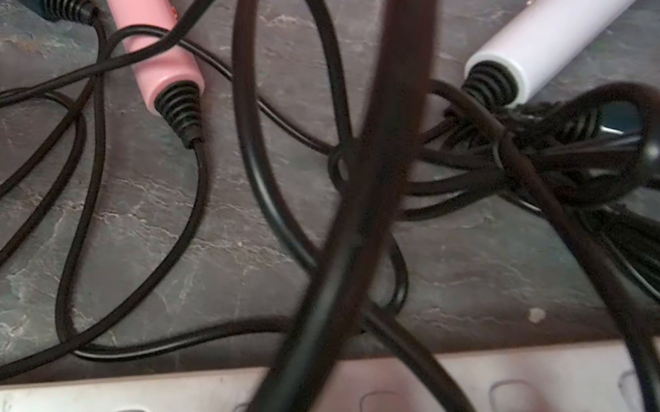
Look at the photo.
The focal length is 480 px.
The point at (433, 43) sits 5.0 centimeters from the camera.
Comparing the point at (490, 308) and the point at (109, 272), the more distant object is the point at (490, 308).
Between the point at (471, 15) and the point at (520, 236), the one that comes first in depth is the point at (520, 236).
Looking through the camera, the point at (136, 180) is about 22.3 centimeters away.
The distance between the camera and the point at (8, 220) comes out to 19.7 centimeters.
